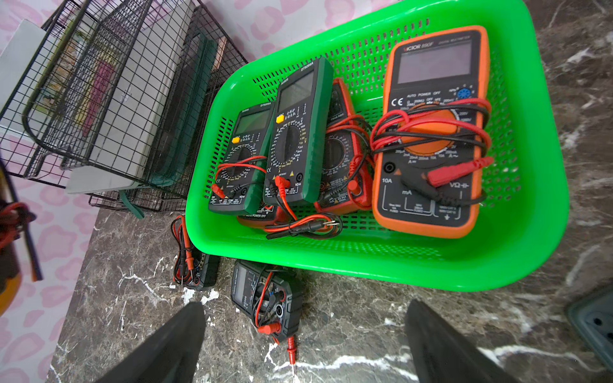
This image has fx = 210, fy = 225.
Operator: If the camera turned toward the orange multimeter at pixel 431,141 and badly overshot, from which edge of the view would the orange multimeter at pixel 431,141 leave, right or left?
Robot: Left.
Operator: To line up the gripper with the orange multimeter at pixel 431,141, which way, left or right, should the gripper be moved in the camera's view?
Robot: Right.
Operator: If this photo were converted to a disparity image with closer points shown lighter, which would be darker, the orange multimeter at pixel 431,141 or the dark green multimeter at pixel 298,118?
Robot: The dark green multimeter.
